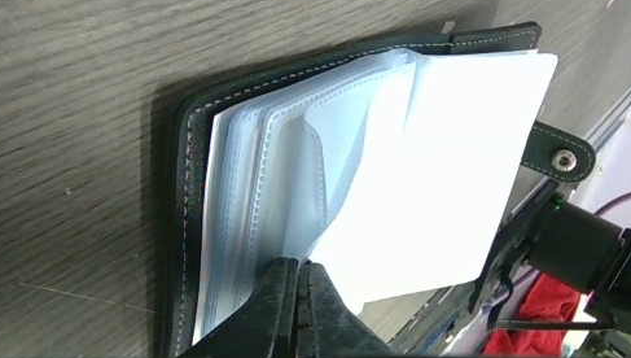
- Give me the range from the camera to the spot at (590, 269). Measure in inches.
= 17.1
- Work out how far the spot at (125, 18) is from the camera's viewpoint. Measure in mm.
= 92
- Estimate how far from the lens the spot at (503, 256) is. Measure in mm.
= 435
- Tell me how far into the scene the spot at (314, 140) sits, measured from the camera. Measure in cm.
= 13.9
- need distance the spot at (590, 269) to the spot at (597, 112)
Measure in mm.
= 166
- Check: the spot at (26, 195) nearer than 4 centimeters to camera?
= no
